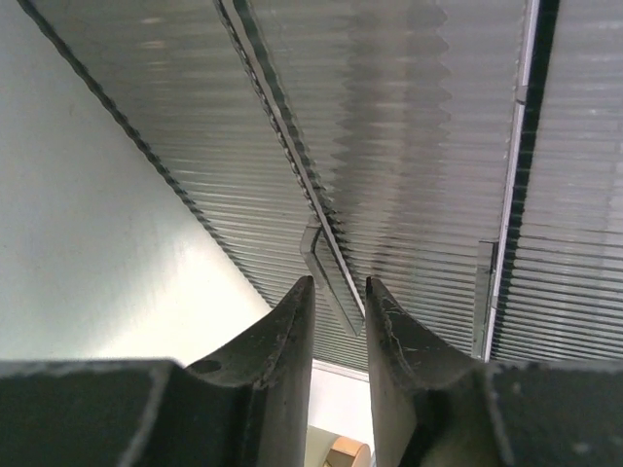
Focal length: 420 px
Pixel (63,83): more than 5 centimeters from the lens or not? Yes or no?
Yes.

i need the depth for pixel (220,63)
10.8 centimeters.

I'd like to know the distance between pixel (282,45) and pixel (359,279).
9.4 centimeters.

